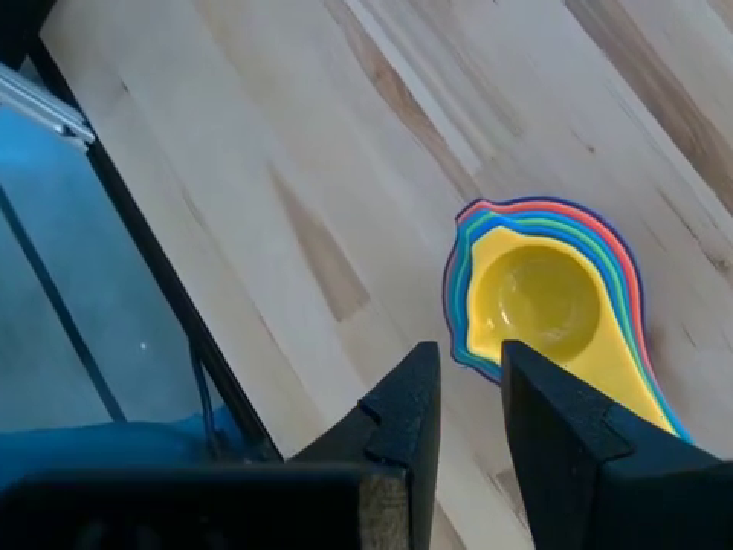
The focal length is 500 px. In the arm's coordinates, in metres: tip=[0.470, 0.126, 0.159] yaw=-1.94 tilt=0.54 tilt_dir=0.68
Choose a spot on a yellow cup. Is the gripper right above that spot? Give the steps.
Yellow cup: at (541, 306)
Going straight down, the gripper lands at: (568, 303)
Error right in the image: about -0.011 m
Error up in the image: about -0.002 m
Image right, in the arm's axes = (cos(yaw), sin(yaw)) = (cos(-1.94), sin(-1.94)) = (-0.361, -0.933)
Image up, in the arm's axes = (-sin(yaw), cos(yaw)) = (0.933, -0.361)
Move = error right * image right + error up * image up = -0.011 * (-0.361, -0.933) + (-0.002) * (0.933, -0.361) = (0.002, 0.011) m
New position = tip + move = (0.470, 0.126) + (0.002, 0.011) = (0.472, 0.137) m
Length of the move = sqrt(0.002^2 + 0.011^2) = 0.011 m
Lined up (within 0.02 m)? 0.011 < 0.02, so yes
